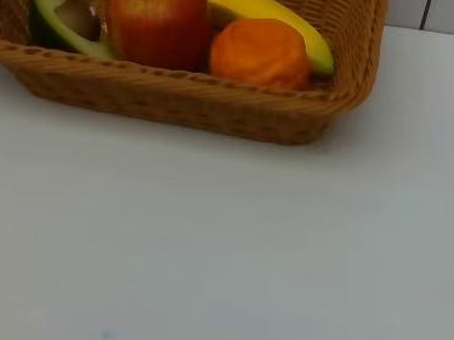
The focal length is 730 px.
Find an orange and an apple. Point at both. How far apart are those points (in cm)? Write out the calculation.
Orange: at (262, 52), depth ≈ 52.5 cm
Apple: at (157, 16), depth ≈ 52.5 cm
Gap in the image plane ≈ 8.0 cm
Depth gap = 52.5 - 52.5 = 0.0 cm
Distance = sqrt(gap in the image plane^2 + depth gap^2) = sqrt(8.0^2 + 0.0^2) = 8.0 cm
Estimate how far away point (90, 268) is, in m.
0.47
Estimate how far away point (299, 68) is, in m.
0.53
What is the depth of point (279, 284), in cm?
47.1
